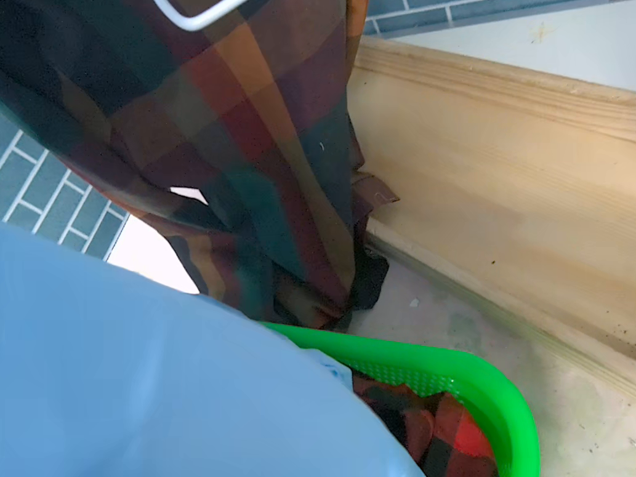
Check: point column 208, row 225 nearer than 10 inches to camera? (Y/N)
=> N
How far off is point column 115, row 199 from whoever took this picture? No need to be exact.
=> Looks like 17 inches.
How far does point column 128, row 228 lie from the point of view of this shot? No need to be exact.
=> I'd say 31 inches.
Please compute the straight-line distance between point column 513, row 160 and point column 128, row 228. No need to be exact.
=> About 25 inches apart.
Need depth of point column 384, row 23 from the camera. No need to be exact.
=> The depth is 28 inches.
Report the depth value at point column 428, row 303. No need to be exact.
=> About 17 inches.
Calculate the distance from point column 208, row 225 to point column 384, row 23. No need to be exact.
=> They're about 19 inches apart.
